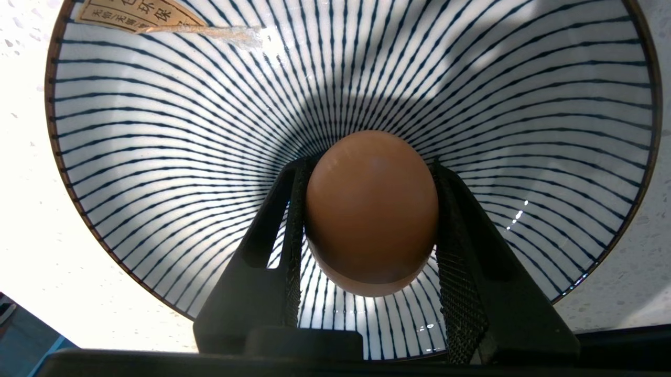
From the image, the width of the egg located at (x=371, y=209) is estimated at 4 cm.
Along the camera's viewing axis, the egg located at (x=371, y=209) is 10 cm out.
